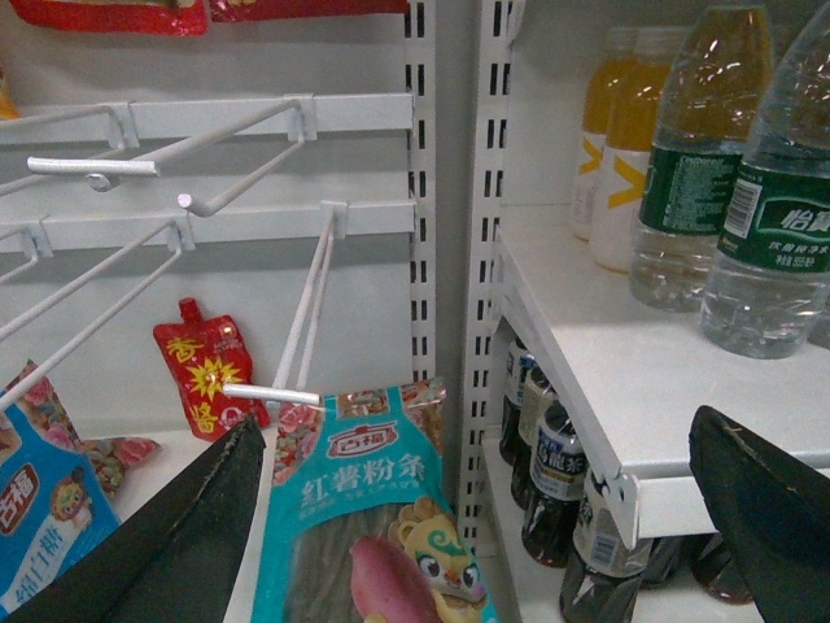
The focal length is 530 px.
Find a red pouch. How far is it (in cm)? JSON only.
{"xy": [205, 356], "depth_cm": 57.4}
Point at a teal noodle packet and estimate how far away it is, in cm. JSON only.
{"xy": [365, 548], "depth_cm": 43.3}
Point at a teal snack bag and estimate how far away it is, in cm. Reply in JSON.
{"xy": [56, 512], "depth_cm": 36.9}
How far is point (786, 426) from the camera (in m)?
0.28
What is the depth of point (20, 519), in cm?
33.8
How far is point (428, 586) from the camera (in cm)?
41.1
